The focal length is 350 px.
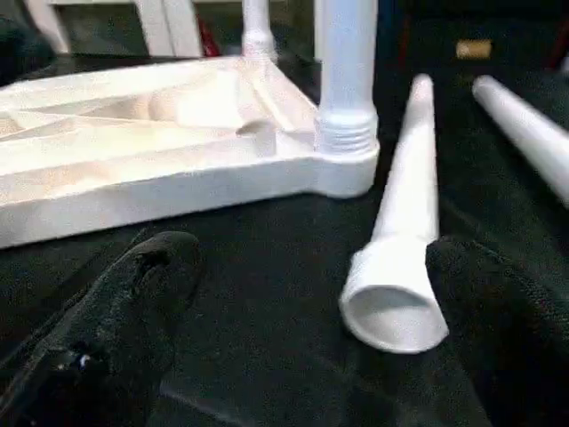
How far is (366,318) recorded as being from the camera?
0.182 m

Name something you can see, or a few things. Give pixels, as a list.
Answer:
- loose leg [390, 302]

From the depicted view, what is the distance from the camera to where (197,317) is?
0.662 feet

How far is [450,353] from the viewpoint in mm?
172

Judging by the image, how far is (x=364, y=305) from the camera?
0.183 metres
